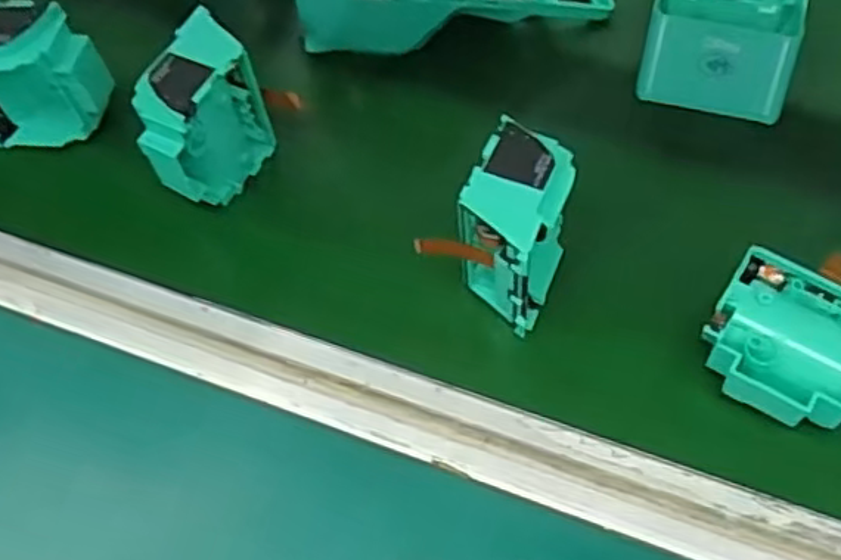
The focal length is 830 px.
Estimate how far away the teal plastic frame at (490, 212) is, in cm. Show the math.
Opposite edges: (568, 149), (468, 289)
Real size ≈ 8.2 cm
Apparent size = sqrt((568 - 468)^2 + (289 - 149)^2) = 172 px
Depth = focal length * real size / apparent size = 830 * 8.2 / 172 = 39.6 cm
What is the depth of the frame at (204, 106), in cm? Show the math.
Opposite edges: (149, 64), (259, 172)
Real size ≈ 8.1 cm
Apparent size = sqrt((259 - 149)^2 + (172 - 64)^2) = 154 px
Depth = focal length * real size / apparent size = 830 * 8.1 / 154 = 43.7 cm
